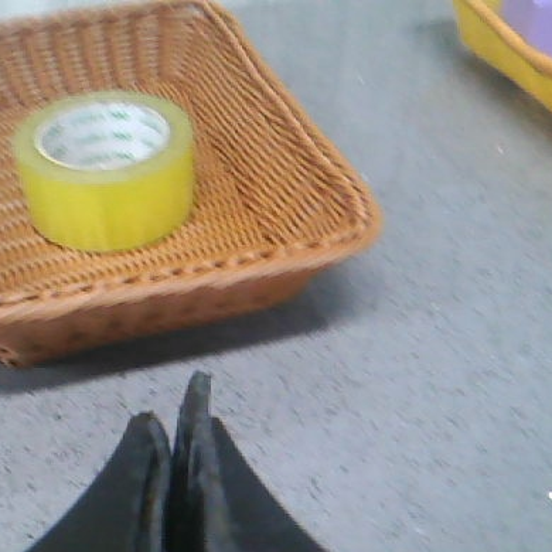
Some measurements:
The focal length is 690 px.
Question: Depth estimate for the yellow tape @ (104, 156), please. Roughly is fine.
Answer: 19 inches

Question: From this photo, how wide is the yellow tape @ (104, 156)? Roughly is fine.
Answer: 4 inches

